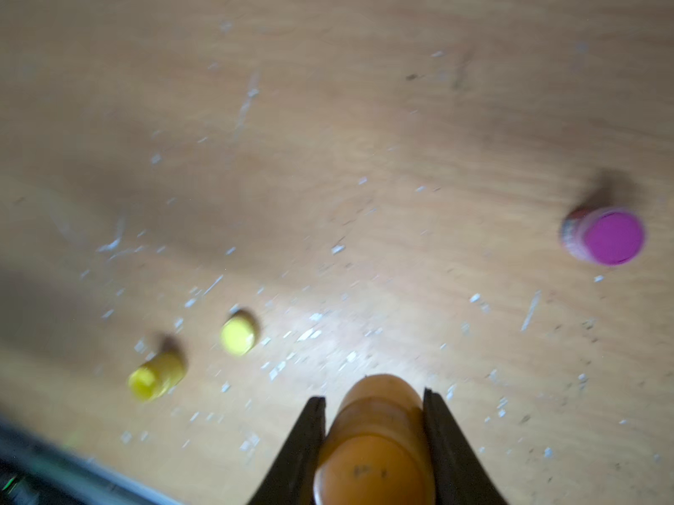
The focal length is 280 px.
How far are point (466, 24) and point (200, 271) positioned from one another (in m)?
0.291

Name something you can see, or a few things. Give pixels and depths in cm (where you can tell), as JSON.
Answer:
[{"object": "pink-lidded jar", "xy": [607, 236], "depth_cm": 15.3}, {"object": "small orange paint jar", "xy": [375, 437]}, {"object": "yellow jar", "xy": [157, 376], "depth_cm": 28.4}, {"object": "loose yellow lid", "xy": [238, 333], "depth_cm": 27.3}]

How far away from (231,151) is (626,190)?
301 mm

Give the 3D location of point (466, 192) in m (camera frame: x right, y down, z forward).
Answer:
(0.098, -0.042, 0.203)

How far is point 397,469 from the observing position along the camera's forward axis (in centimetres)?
6.3

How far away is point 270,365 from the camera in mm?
277

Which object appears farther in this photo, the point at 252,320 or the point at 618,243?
the point at 252,320

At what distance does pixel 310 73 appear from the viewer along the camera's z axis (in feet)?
0.736

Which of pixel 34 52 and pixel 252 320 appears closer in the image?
pixel 252 320

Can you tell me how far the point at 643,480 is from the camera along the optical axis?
19.6 centimetres

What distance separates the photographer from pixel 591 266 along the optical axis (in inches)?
7.32

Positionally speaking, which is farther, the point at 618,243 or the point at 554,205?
the point at 554,205

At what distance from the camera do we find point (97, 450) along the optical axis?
1.191 ft

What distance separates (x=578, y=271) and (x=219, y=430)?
1.167 feet

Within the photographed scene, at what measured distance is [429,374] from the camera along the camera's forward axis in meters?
0.232

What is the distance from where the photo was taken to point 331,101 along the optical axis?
223 millimetres

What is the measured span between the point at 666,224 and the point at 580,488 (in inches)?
7.94

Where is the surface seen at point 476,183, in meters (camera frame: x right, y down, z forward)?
(0.104, -0.048, 0.200)
